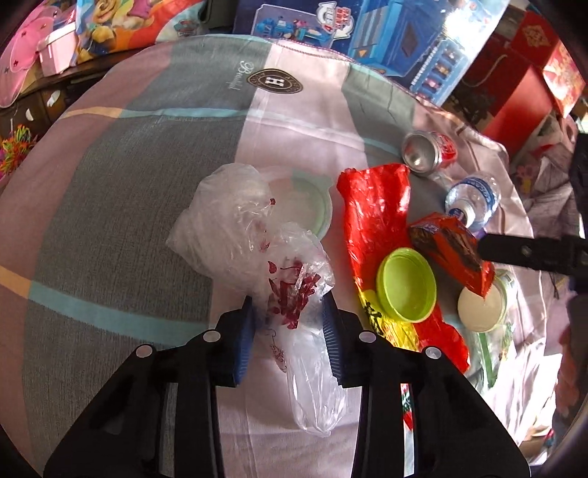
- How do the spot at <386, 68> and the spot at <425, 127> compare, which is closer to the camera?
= spot at <386, 68>
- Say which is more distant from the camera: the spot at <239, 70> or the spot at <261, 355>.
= spot at <239, 70>
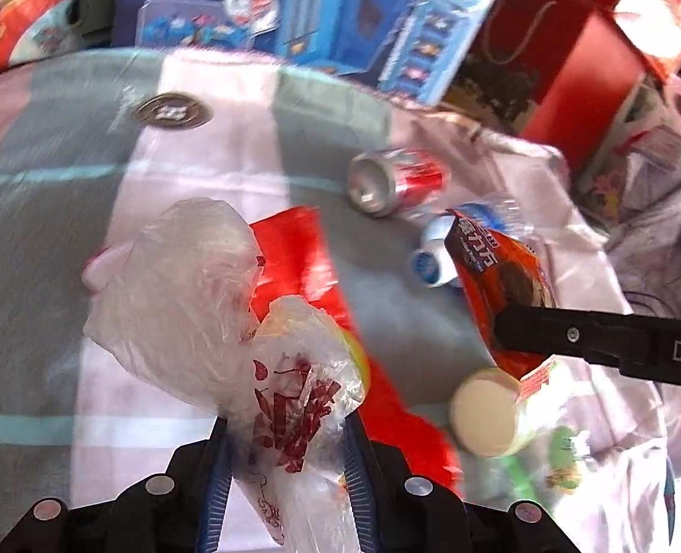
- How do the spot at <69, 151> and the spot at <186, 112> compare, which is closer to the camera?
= spot at <69, 151>
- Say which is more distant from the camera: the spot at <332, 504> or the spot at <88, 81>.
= spot at <88, 81>
